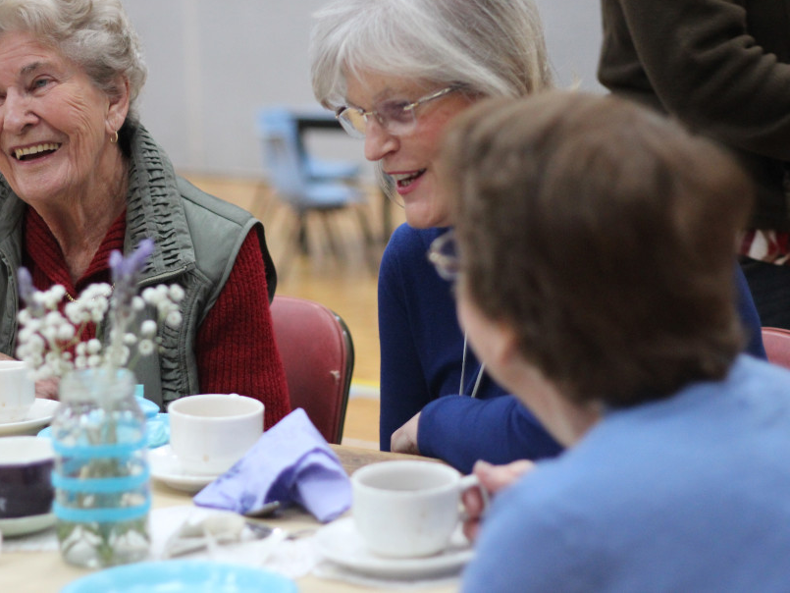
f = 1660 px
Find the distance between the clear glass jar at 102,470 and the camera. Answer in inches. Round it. Roughly 54 in.
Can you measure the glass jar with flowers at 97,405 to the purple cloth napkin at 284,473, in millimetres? ~202 mm
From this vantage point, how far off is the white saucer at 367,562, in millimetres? I'd estimate 1345 mm.
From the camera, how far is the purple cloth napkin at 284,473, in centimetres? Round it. Estimated at 149 cm.
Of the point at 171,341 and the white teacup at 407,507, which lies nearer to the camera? The white teacup at 407,507, I think.
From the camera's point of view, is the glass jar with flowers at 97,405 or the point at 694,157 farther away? The glass jar with flowers at 97,405 is further away.
